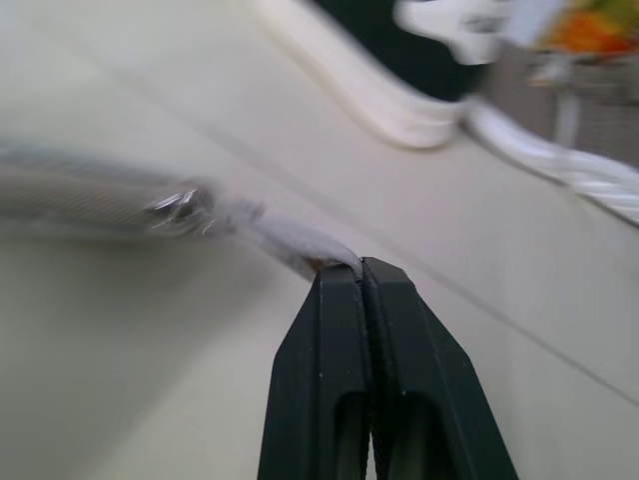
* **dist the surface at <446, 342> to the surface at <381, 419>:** 16 mm
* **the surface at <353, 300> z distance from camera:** 72 mm
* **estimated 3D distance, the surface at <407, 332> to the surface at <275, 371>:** 23 mm
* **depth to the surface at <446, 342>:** 66 mm
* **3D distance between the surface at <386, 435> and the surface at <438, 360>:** 14 mm
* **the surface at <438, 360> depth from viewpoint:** 63 mm
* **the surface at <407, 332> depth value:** 66 mm
